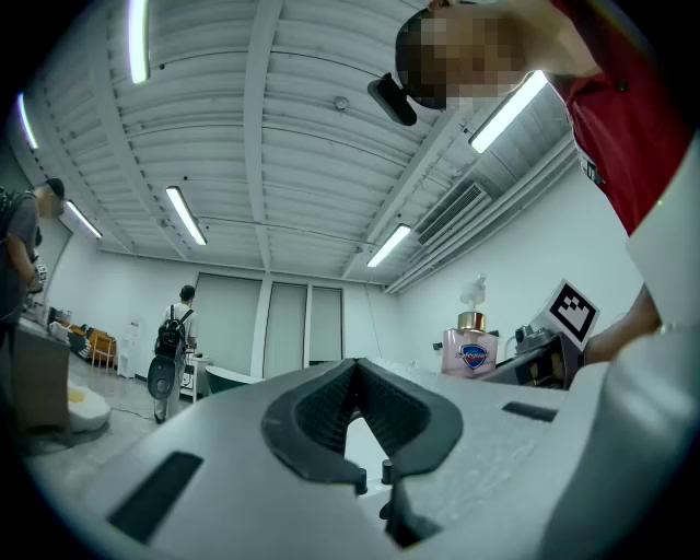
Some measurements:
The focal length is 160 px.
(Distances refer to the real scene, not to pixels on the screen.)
Question: how far apart the spot at (411, 240) and the spot at (284, 194)
Roughly is fine. Use a full sentence.
Answer: Measured point to point, the spot at (411, 240) and the spot at (284, 194) are 2.4 m apart.

Question: How far is it from the spot at (375, 184) over to the bottle @ (469, 351)? Roughly is fine. Use a full sentence. Answer "N/A" if you can't see it.
Answer: The 3D distance between the spot at (375, 184) and the bottle @ (469, 351) comes to 2.3 m.

